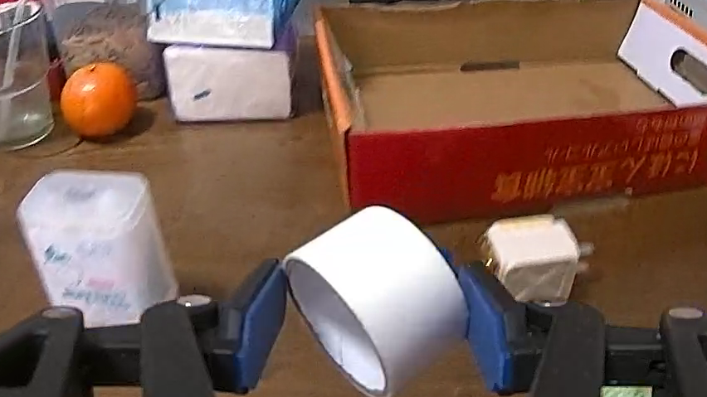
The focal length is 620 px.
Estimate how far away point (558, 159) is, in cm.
36.2
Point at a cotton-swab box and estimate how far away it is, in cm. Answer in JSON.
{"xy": [97, 242], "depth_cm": 25.2}
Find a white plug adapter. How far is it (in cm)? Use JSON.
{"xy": [533, 258], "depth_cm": 29.1}
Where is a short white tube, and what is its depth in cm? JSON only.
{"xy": [379, 300], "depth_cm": 12.6}
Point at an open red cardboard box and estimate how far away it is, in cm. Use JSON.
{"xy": [553, 151], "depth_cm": 35.8}
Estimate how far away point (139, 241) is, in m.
0.264
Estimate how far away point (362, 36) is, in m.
0.543
